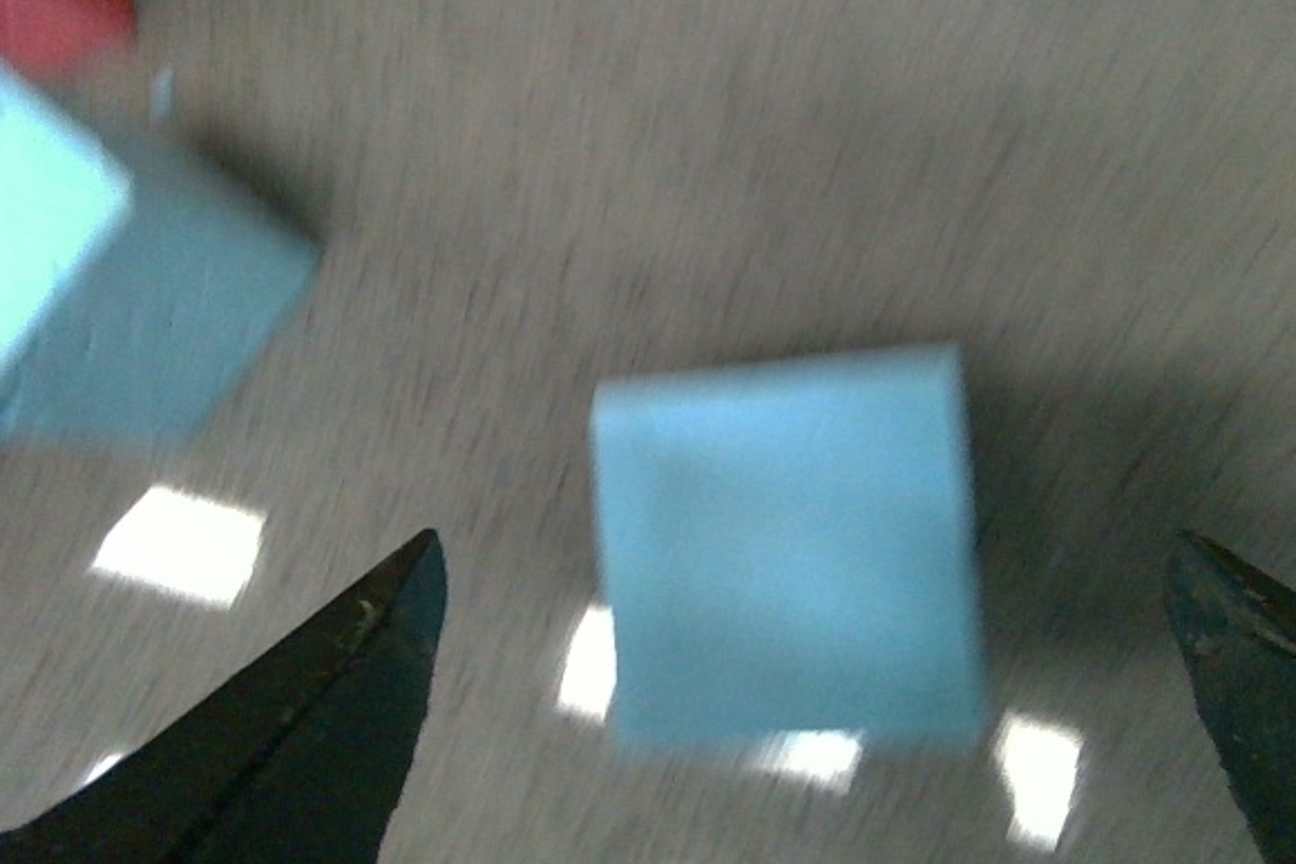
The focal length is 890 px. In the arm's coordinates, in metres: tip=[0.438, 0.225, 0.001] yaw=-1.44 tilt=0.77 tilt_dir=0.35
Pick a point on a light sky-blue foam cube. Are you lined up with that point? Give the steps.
Light sky-blue foam cube: pixel (787, 501)
Where the gripper would land if it went straight down: (811, 554)
Error right in the picture ≈ -0.003 m
Error up in the picture ≈ 0.008 m
Picture right, in the arm's axes = (cos(yaw), sin(yaw)) = (cos(-1.44), sin(-1.44)) = (0.130, -0.991)
Picture up, in the arm's axes = (-sin(yaw), cos(yaw)) = (0.991, 0.130)
Move = error right × picture right + error up × picture up = -0.003 × (0.130, -0.991) + 0.008 × (0.991, 0.130) = (0.008, 0.004) m
Goal = tip + move = (0.438, 0.225) + (0.008, 0.004) = (0.446, 0.229) m
Distance to move = √(0.008² + 0.004²) = 0.009 m
Lined up (within 0.02 m)? 0.009 < 0.02, so yes
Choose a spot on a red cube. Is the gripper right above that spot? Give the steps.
Red cube: pixel (68, 7)
Where the gripper would land if it went straight down: (811, 554)
Error right in the picture ≈ -0.191 m
Error up in the picture ≈ 0.133 m
Picture right, in the arm's axes = (cos(yaw), sin(yaw)) = (cos(-1.44), sin(-1.44)) = (0.130, -0.991)
Picture up, in the arm's axes = (-sin(yaw), cos(yaw)) = (0.991, 0.130)
Move = error right × picture right + error up × picture up = -0.191 × (0.130, -0.991) + 0.133 × (0.991, 0.130) = (0.107, 0.207) m
Goal = tip + move = (0.438, 0.225) + (0.107, 0.207) = (0.545, 0.432) m
Distance to move = √(0.107² + 0.207²) = 0.233 m
Lined up (within 0.02 m)? 0.233 ≥ 0.02, so no
